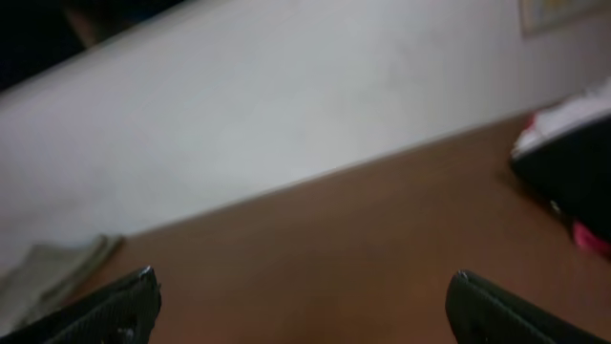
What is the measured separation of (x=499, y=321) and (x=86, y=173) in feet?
2.692

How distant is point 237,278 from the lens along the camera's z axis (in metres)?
0.448

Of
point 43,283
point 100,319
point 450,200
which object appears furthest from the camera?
point 43,283

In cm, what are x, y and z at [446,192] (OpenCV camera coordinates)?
(20.7, 3.1, 44.5)

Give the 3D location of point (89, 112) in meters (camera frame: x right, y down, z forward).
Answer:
(-0.442, -0.121, 0.635)

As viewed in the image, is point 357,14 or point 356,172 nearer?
point 357,14

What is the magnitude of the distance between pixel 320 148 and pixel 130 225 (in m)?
0.496

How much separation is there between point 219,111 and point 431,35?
0.409 meters

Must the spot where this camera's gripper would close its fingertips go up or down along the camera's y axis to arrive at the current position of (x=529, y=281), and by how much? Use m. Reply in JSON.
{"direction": "down", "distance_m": 0.067}

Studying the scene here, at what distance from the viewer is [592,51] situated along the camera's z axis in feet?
1.684

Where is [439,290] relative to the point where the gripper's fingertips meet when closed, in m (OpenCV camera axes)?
(0.136, 0.085, 0.212)

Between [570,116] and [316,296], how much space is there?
41.4cm

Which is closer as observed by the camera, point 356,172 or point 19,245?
point 356,172

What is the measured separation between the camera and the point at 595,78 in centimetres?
53.1

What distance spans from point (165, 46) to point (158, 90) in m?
0.086

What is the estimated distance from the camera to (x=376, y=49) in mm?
541

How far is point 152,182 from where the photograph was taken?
0.688 m

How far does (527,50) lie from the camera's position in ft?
1.708

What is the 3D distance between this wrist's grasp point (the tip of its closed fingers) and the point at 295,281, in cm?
32.2

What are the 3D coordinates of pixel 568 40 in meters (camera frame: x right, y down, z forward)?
(0.441, -0.216, 0.509)

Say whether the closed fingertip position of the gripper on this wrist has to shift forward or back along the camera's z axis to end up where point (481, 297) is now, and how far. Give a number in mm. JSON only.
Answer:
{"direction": "back", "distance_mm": 17}

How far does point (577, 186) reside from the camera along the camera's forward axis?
1.049 feet

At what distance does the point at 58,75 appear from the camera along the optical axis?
61.1 cm

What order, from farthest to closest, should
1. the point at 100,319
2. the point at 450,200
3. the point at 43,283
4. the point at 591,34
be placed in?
the point at 43,283 → the point at 591,34 → the point at 450,200 → the point at 100,319

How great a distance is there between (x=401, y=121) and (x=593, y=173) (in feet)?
1.008

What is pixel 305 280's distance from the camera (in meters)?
0.393
